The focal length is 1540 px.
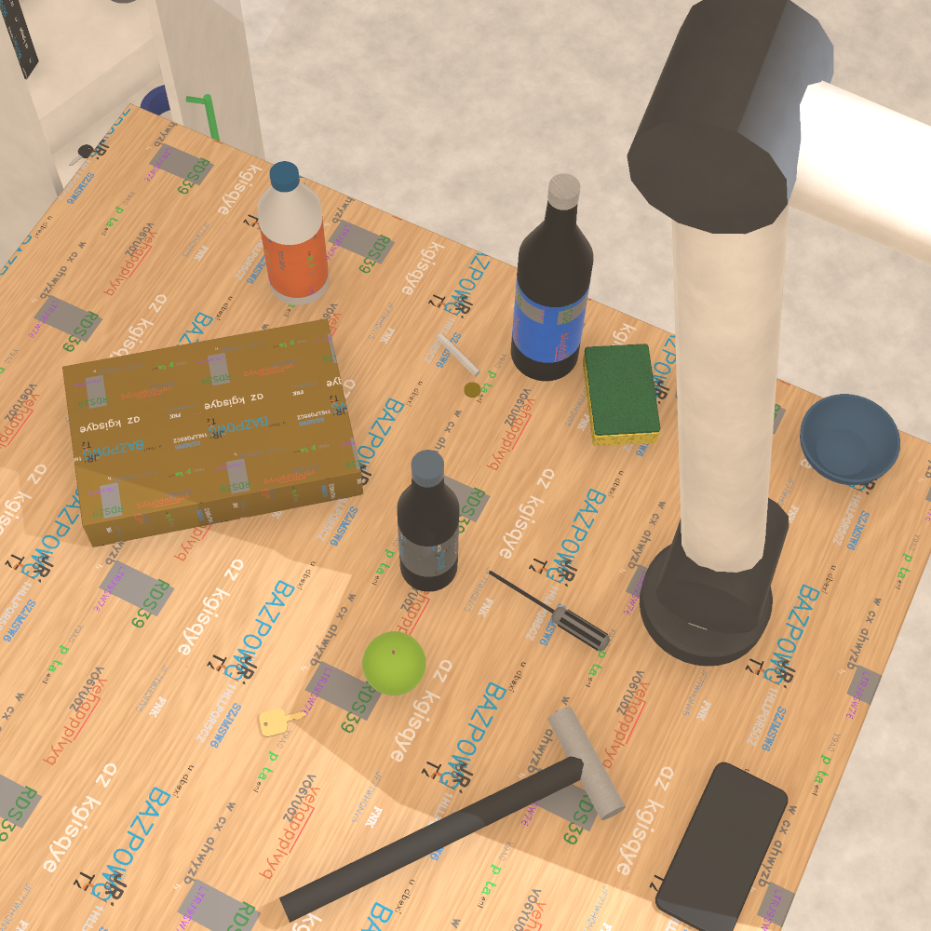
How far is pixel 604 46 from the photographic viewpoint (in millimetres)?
3073

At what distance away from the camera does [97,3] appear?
2.253 metres

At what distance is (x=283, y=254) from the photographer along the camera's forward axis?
1.656m

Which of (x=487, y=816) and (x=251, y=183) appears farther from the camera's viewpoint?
(x=251, y=183)

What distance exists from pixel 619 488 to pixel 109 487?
53.3 cm

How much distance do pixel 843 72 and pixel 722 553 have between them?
6.392 feet

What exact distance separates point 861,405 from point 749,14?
81.2 centimetres

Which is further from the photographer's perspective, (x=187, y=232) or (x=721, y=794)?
(x=187, y=232)

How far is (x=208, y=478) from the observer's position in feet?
5.185

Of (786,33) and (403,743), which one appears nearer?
(786,33)

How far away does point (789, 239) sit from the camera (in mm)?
2868

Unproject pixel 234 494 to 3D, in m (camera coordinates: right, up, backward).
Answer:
(-0.236, -0.030, -1.573)

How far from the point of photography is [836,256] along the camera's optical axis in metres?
2.852

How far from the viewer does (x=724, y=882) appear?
145.1 centimetres

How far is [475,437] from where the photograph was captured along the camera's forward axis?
1.670 metres

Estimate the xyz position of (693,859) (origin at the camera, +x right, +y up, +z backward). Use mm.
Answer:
(216, -374, -1460)

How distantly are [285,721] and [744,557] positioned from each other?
0.479m

